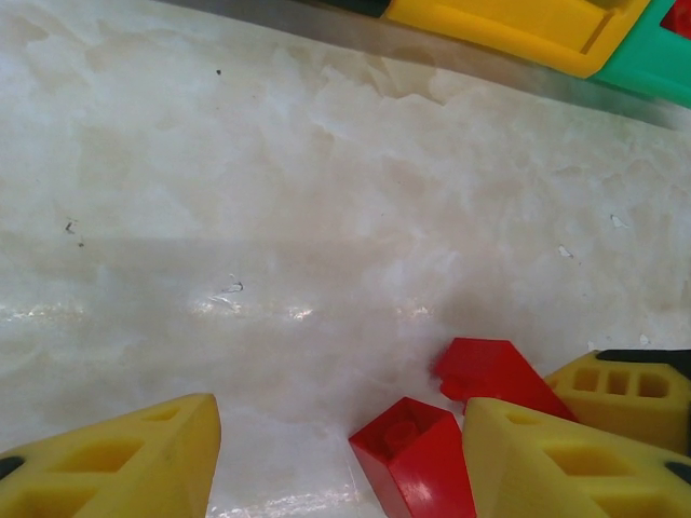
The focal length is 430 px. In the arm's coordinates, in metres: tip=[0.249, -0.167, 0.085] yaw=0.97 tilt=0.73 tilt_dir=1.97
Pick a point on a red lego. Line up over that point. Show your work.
Red lego: pixel (408, 452)
Where the gripper would land: (255, 378)
Gap right in the picture ~ 0.046 m
Gap up in the picture ~ -0.023 m
Picture right, in the arm's axes = (cos(yaw), sin(yaw)) = (cos(0.97), sin(0.97)) = (0.565, 0.825)
Picture up, in the arm's axes = (-sin(yaw), cos(yaw)) = (-0.825, 0.565)
Move = gap right * picture right + gap up * picture up = 0.046 * (0.565, 0.825) + (-0.023) * (-0.825, 0.565) = (0.045, 0.025) m
New position = tip + move = (0.249, -0.167) + (0.045, 0.025) = (0.294, -0.142) m
Length of the move = sqrt(0.045**2 + 0.025**2) = 0.051 m
Lined up already (within 0.02 m)? 0.051 >= 0.02, so no
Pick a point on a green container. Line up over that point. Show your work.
Green container: pixel (651, 64)
Where the gripper would land: (255, 378)
Gap right in the picture ~ 0.188 m
Gap up in the picture ~ 0.154 m
Picture right, in the arm's axes = (cos(yaw), sin(yaw)) = (cos(0.97), sin(0.97)) = (0.565, 0.825)
Picture up, in the arm's axes = (-sin(yaw), cos(yaw)) = (-0.825, 0.565)
Move = gap right * picture right + gap up * picture up = 0.188 * (0.565, 0.825) + 0.154 * (-0.825, 0.565) = (-0.021, 0.242) m
New position = tip + move = (0.249, -0.167) + (-0.021, 0.242) = (0.228, 0.075) m
Length of the move = sqrt((-0.021)**2 + 0.242**2) = 0.243 m
Lined up already (within 0.02 m)? 0.243 >= 0.02, so no
